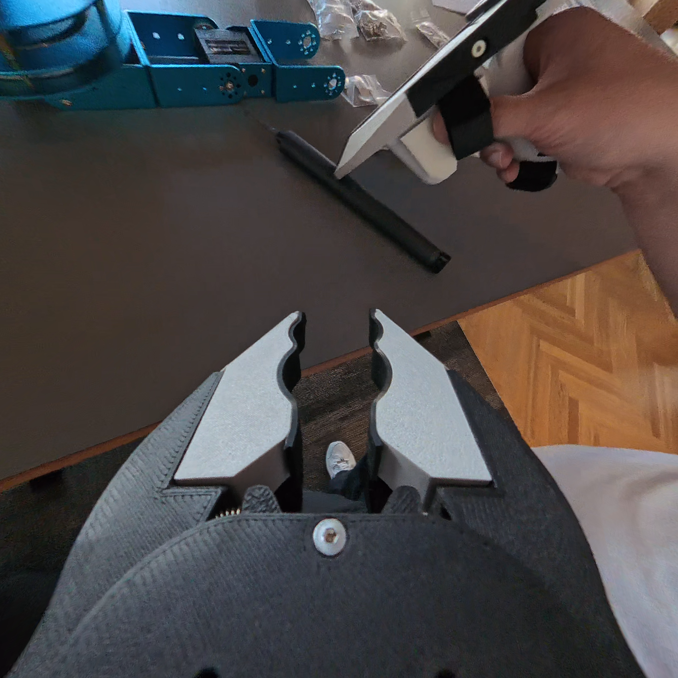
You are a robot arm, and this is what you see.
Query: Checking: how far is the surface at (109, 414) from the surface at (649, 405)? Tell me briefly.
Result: Around 2552 millimeters.
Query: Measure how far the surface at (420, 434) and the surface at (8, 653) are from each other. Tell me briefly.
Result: Looks like 773 millimeters.
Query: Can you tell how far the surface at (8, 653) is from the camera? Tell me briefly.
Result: Depth: 428 millimeters.
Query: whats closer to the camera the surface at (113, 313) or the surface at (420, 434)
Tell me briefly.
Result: The surface at (420, 434) is nearer.
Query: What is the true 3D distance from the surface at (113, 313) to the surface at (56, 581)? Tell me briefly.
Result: Somewhere around 727 millimeters.
